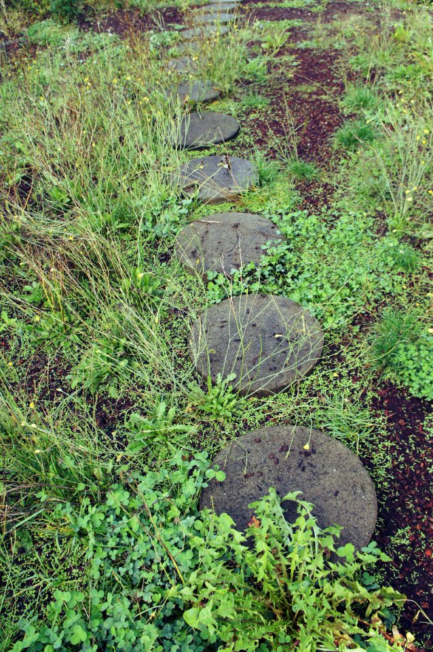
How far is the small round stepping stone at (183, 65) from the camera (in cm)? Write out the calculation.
Endpoints: (169, 67), (194, 62)
Physical span ≈ 26.3 cm
Apparent span = √((194 - 169)² + (67 - 62)²) = 25 px
Focal length ≈ 470 px
Distance from the camera = focal length · physical span / apparent span = 470 · 26.3 / 25 = 494.4 cm
